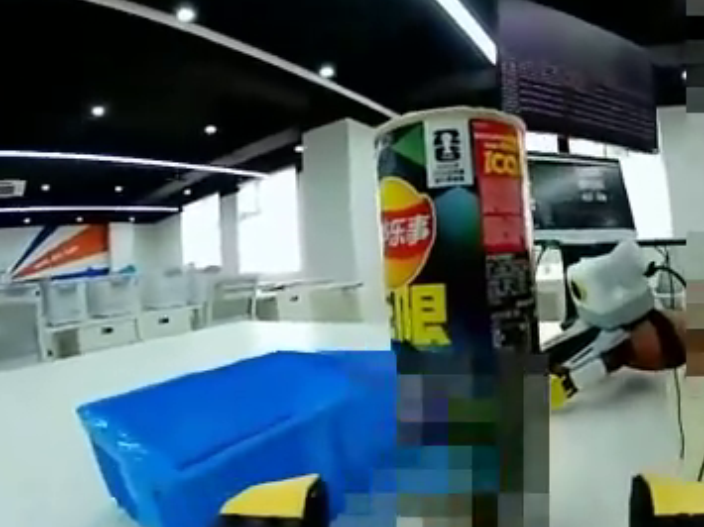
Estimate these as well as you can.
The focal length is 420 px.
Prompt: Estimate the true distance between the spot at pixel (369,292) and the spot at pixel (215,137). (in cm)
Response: 285.7 cm.

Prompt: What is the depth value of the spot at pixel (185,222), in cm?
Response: 652.8 cm.

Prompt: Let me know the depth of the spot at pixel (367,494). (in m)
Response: 0.249 m.

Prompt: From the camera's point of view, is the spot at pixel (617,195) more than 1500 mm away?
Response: No.

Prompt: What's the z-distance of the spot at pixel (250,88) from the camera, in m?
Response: 4.014 m.

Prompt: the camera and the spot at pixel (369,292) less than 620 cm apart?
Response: Yes.

